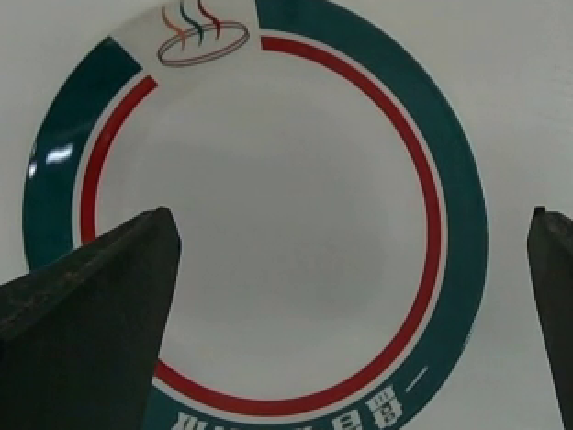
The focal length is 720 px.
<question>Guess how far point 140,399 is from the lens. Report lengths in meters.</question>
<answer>0.134 m or so.</answer>
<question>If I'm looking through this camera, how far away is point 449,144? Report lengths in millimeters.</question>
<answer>287 mm or so.</answer>
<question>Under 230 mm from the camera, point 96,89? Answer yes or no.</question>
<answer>no</answer>
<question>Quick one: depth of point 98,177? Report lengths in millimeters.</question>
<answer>It's roughly 337 mm from the lens.</answer>
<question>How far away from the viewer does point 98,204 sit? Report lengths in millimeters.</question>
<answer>The depth is 339 mm.</answer>
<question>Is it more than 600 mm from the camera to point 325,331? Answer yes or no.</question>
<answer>no</answer>
